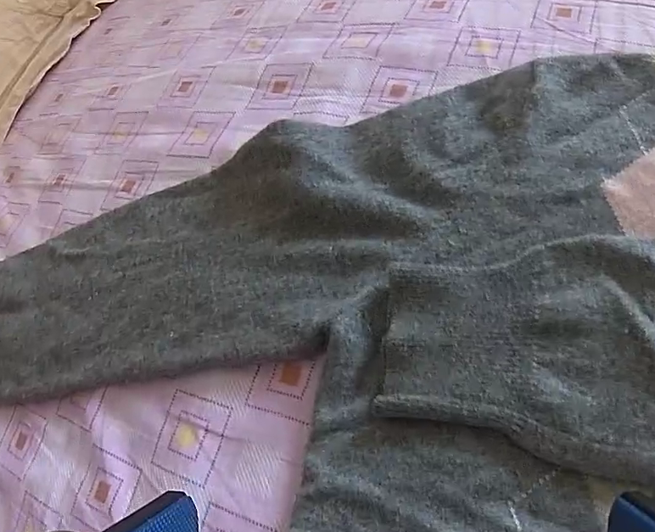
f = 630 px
<question>Pick the nearer of pixel <244, 352> and pixel <513, 476>.</question>
<answer>Pixel <513, 476>.</answer>
<question>Is pixel <523, 295> located more distant from the camera compared to pixel <64, 185>? (yes/no)</question>
<answer>No.</answer>
<question>I need to know: is pixel <68, 386> nearer the camera than pixel <424, 469> is? (yes/no)</question>
<answer>No.</answer>
<question>Can you tell how far pixel <568, 241> is from the camera in m?</question>
<answer>About 0.25 m.</answer>
